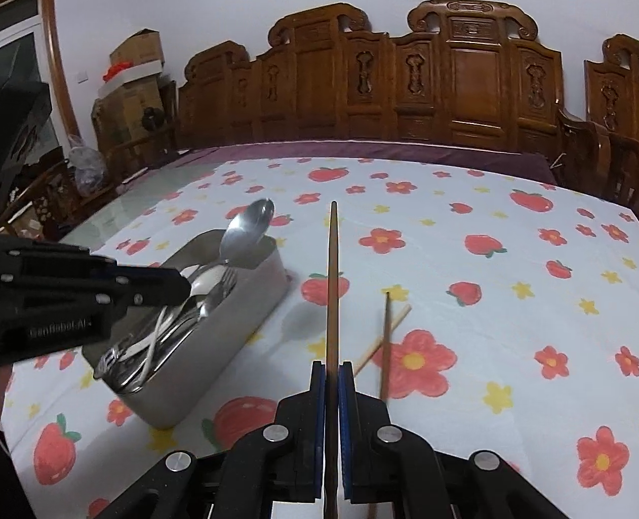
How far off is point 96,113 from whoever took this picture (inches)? 60.6
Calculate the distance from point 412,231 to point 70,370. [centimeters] 46.9
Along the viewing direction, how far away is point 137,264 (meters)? 0.444
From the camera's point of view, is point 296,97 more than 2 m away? Nope.
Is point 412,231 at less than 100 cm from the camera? Yep.
